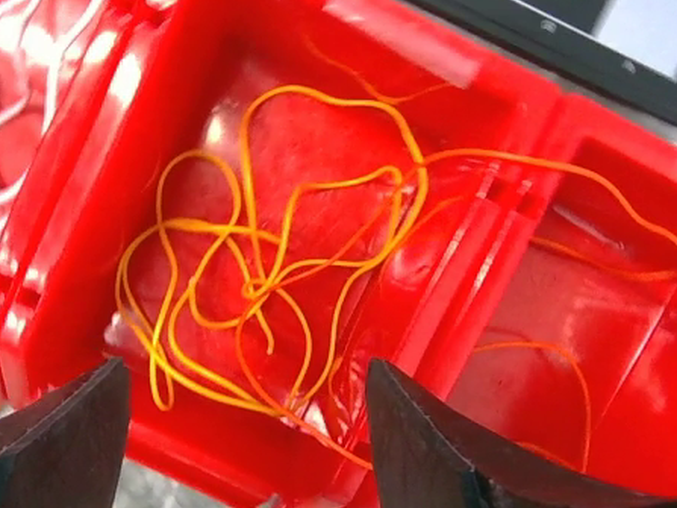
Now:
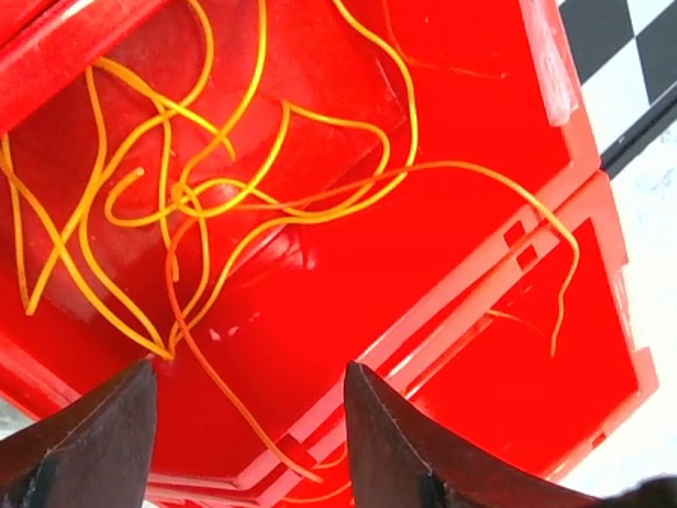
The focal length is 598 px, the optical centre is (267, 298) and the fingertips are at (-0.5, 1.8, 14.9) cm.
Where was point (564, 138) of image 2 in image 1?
[490, 91]
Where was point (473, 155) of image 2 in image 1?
[451, 144]
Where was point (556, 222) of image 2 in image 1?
[537, 160]
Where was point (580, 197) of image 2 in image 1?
[557, 127]
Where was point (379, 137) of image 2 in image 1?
[393, 172]
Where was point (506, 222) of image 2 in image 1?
[482, 184]
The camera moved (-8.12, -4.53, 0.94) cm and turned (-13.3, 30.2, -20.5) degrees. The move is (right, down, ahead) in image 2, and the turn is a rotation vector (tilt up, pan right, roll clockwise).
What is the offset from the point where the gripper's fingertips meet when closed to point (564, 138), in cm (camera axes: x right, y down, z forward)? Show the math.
Match in image 1: (490, 91)
Lens distortion: small
Corrected for the turn = (490, 91) rotated by (13.3, -30.2, 20.5) degrees = (259, -15)
Disparity in x = 259 - 564 = -305 px
Pixels from centre = 259 - 267 = -8 px
Depth = (focal length · move right - pixels from centre · move ahead) / disparity = (598 · (-8.12) - (-8) · 0.94) / (-305) = (-4855.76 - (-7.52)) / (-305) = -4848.24 / (-305) = 15.9 cm
Right of the camera = (x - centre x) · depth / focal length = (564 - 267) · 15.9 / 598 = 7.9 cm
Down from the camera = (y - centre y) · depth / focal length = (138 - 298) · 15.9 / 598 = -4.3 cm
From the fingertips = (right, down, depth) - fingertips = (7.9, -4.3, 15.9) - (-0.5, 1.8, 14.9) = (8.4, -6.1, 1.0) cm
Between the fingers? no
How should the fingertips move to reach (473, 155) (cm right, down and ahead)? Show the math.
Match in image 1: (451, 144)
Lens distortion: small
Corrected for the turn = (451, 144) rotated by (13.3, -30.2, 20.5) degrees = (206, 17)
Disparity in x = 206 - 473 = -267 px
Pixels from centre = 206 - 267 = -61 px
Depth = (focal length · move right - pixels from centre · move ahead) / disparity = (598 · (-8.12) - (-61) · 0.94) / (-267) = (-4855.76 - (-57.34)) / (-267) = -4798.42 / (-267) = 18.0 cm
Right of the camera = (x - centre x) · depth / focal length = (473 - 267) · 18.0 / 598 = 6.2 cm
Down from the camera = (y - centre y) · depth / focal length = (155 - 298) · 18.0 / 598 = -4.3 cm
From the fingertips = (right, down, depth) - fingertips = (6.2, -4.3, 18.0) - (-0.5, 1.8, 14.9) = (6.7, -6.1, 3.1) cm
Between the fingers? no
